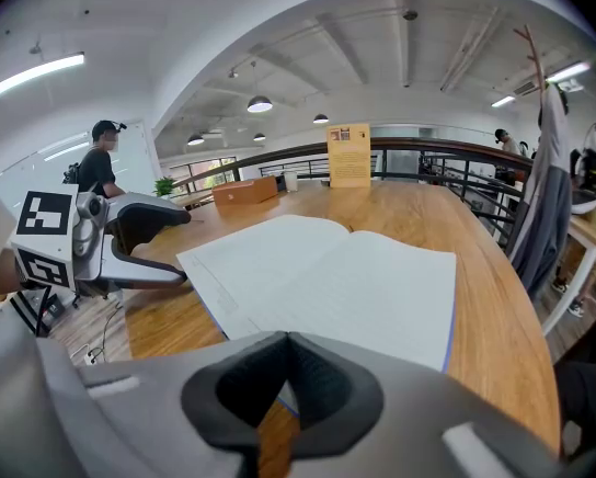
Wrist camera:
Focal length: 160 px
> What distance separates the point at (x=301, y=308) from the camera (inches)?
5.3
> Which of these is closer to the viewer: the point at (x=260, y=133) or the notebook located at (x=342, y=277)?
notebook located at (x=342, y=277)
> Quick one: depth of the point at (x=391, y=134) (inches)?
194.7
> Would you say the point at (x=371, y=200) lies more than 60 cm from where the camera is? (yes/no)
no
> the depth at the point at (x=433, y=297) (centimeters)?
12.3
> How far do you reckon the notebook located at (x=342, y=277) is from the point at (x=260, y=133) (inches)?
298.4
